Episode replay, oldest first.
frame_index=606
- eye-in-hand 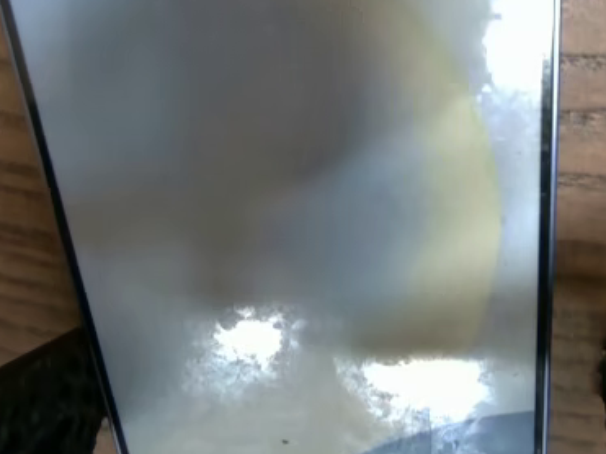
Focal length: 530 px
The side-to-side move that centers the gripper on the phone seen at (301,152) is 1 cm to the left.
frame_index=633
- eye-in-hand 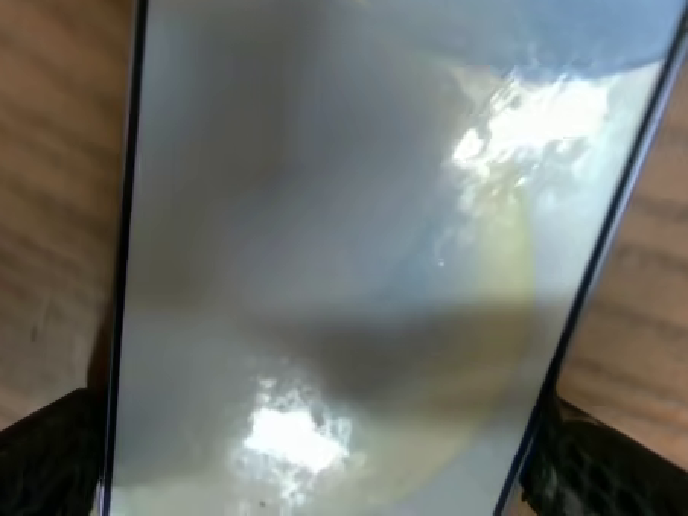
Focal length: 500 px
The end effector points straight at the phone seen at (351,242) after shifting 1 cm to the right and 3 cm up.
